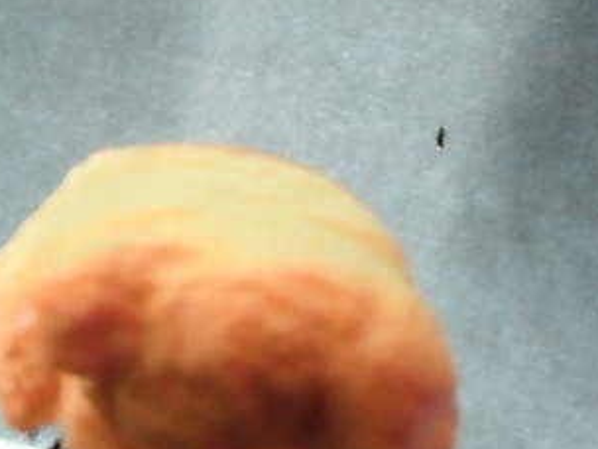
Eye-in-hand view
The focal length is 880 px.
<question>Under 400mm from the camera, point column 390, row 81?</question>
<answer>Yes.</answer>
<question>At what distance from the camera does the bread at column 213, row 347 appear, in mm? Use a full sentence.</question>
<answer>Measured from the camera, the bread at column 213, row 347 is 78mm away.</answer>
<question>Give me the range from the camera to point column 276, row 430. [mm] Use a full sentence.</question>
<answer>From where the picture was taken, point column 276, row 430 is about 82mm away.</answer>
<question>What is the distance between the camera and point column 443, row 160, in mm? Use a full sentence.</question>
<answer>Point column 443, row 160 appears at a camera distance of 260mm.</answer>
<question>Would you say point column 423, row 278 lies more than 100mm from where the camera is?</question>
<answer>Yes.</answer>
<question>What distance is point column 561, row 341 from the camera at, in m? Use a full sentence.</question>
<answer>The camera is separated from point column 561, row 341 by 0.257m.</answer>
